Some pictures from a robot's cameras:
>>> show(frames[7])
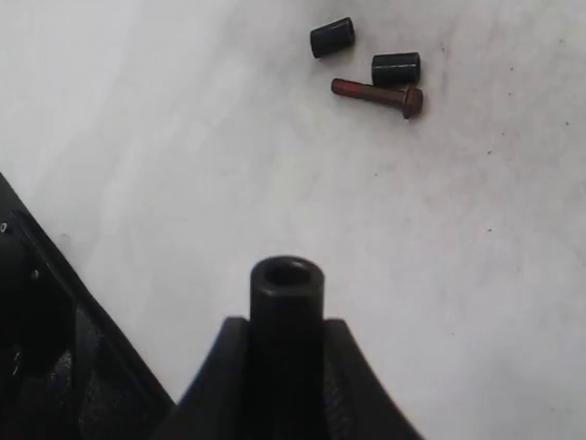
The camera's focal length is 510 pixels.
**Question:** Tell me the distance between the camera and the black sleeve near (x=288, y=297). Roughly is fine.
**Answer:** 10 cm

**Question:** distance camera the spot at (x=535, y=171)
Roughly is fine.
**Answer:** 29 cm

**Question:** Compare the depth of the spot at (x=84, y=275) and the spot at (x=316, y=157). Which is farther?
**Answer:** the spot at (x=84, y=275)

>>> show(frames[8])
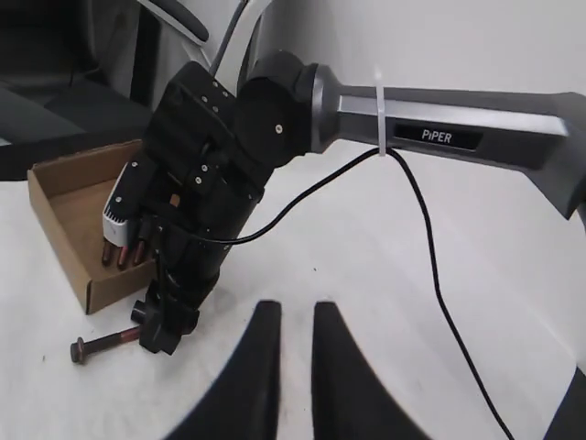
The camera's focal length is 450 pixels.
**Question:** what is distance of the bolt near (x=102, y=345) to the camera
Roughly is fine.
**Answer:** 40 cm

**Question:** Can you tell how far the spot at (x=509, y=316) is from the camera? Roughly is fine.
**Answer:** 61 cm

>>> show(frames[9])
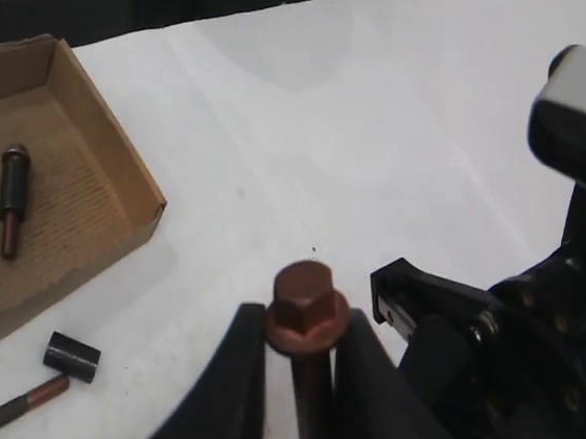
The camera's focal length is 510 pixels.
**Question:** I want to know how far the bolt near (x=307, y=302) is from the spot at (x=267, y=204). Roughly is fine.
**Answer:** 36 cm

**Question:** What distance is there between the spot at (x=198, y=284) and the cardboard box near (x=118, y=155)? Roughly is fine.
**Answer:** 11 cm

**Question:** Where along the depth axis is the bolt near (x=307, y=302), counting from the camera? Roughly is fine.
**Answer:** 10 cm

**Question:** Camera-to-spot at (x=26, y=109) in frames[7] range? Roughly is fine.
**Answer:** 50 cm

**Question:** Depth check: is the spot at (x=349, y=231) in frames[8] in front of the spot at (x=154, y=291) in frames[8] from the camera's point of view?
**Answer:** no

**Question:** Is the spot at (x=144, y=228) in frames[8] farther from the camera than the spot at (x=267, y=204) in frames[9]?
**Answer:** no

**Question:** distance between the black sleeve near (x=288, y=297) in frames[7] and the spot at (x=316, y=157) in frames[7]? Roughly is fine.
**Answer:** 27 cm

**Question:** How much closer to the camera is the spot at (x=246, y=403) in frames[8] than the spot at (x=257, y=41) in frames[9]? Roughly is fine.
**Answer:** 50 cm

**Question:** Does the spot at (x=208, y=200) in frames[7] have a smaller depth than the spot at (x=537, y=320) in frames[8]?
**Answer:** yes

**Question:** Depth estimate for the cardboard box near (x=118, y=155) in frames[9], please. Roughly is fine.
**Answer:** 38 cm

